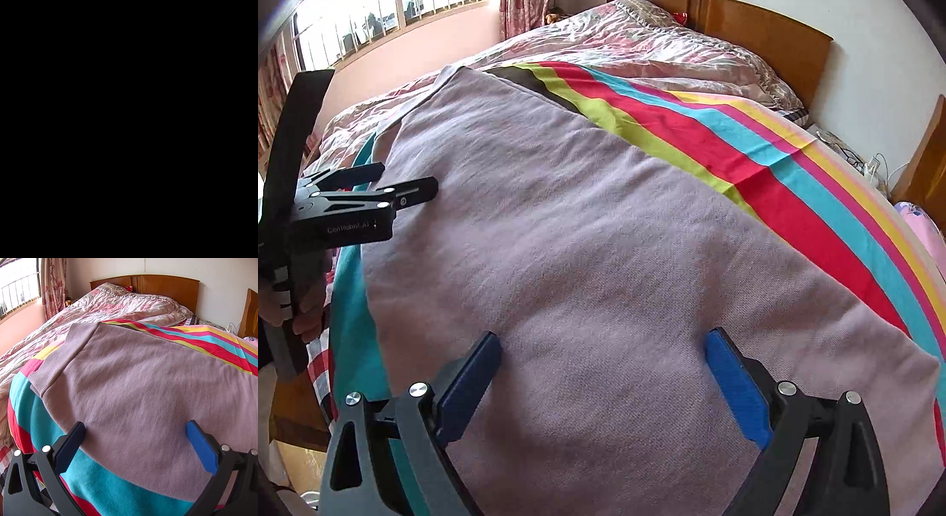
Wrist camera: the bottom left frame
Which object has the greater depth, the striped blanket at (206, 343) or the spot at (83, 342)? Looking at the striped blanket at (206, 343) and the spot at (83, 342), the one further back is the striped blanket at (206, 343).
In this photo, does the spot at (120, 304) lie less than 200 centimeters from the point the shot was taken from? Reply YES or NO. YES
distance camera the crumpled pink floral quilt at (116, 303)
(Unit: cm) The crumpled pink floral quilt at (116, 303) appears at a camera distance of 110.0 centimeters.
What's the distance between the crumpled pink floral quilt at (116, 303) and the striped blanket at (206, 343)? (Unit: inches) The crumpled pink floral quilt at (116, 303) and the striped blanket at (206, 343) are 47.3 inches apart.
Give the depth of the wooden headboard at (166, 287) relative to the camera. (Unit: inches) The camera is separated from the wooden headboard at (166, 287) by 40.8 inches.
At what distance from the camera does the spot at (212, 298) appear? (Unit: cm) In this image, the depth of the spot at (212, 298) is roughly 87.8 centimeters.
